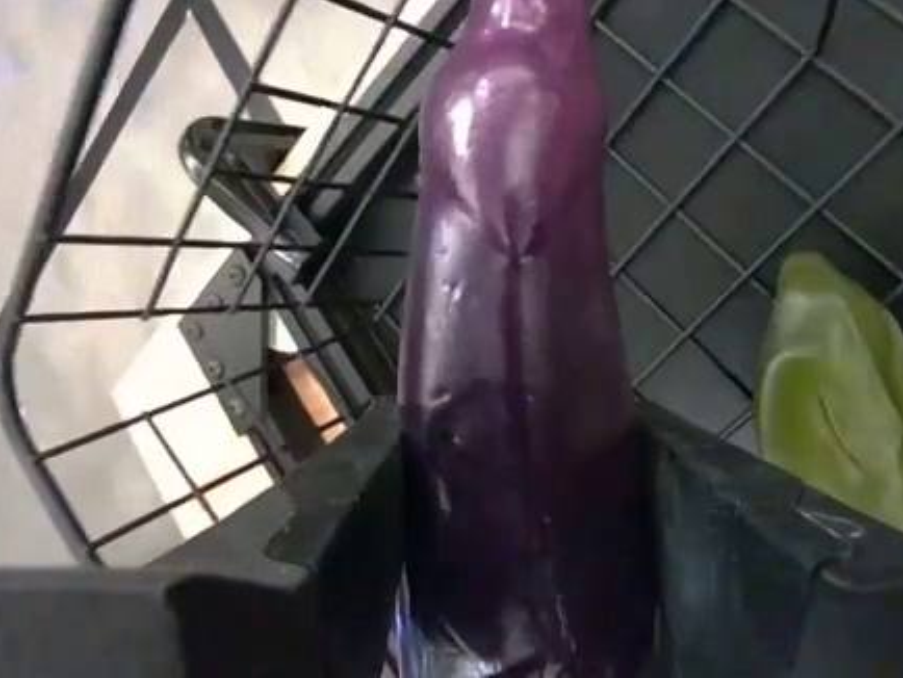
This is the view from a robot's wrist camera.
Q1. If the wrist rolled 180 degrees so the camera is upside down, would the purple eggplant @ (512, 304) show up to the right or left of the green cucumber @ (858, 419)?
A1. Right.

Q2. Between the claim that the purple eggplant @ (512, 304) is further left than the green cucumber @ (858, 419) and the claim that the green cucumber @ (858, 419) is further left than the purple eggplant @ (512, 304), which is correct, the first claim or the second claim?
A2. The first claim.

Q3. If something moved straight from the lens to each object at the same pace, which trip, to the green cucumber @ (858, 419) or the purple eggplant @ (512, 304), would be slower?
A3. The green cucumber.

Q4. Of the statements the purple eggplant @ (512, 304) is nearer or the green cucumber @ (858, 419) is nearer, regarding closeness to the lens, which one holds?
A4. The purple eggplant is nearer.

